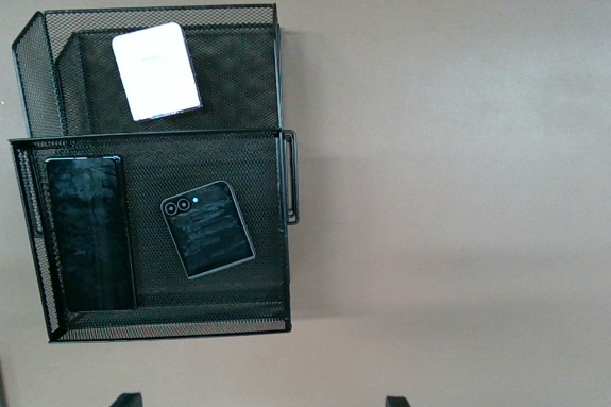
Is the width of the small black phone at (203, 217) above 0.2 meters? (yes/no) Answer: no
